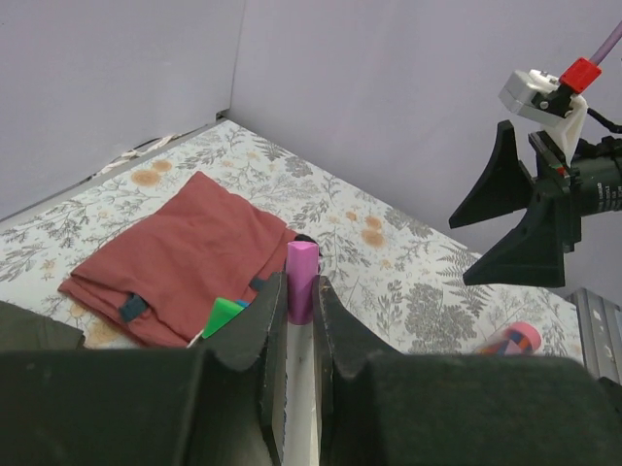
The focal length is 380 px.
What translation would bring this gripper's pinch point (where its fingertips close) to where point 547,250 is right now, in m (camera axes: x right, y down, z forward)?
(0.201, -0.006, 0.160)

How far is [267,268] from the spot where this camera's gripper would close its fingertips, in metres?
0.326

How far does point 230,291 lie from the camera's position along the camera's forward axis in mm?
427

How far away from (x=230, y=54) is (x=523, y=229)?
60.7 centimetres

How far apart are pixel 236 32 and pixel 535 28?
0.478m

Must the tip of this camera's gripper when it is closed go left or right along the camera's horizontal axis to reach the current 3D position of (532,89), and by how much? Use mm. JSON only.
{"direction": "right", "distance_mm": 169}

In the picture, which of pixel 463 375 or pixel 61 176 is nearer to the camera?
pixel 463 375

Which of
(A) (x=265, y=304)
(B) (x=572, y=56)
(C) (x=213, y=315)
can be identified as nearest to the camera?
(A) (x=265, y=304)

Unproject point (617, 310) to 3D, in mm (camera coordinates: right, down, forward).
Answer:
(543, 127, 651)

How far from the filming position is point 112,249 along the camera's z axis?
1.349ft

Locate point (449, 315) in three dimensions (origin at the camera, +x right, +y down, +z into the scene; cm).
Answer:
(20.3, 10.9, 52.8)

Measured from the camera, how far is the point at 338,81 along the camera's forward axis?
0.660m

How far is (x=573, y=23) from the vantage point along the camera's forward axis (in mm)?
489

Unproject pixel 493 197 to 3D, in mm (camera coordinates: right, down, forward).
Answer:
(201, -41, 401)

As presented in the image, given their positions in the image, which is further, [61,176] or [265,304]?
[61,176]

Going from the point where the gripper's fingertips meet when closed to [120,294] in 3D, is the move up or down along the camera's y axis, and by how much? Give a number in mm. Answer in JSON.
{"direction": "down", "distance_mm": 41}

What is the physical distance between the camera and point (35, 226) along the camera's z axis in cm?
44.2

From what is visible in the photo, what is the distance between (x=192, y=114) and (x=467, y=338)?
1.943 ft

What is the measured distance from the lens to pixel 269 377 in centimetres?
7.6

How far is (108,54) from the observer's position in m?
0.487

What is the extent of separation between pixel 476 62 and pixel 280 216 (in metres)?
0.369

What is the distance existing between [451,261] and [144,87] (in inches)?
21.73

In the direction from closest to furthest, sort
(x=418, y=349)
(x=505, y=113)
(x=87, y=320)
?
1. (x=87, y=320)
2. (x=418, y=349)
3. (x=505, y=113)

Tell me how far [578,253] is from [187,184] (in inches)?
25.40

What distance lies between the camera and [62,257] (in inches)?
16.64

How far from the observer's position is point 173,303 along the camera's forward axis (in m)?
0.399

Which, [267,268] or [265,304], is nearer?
[265,304]
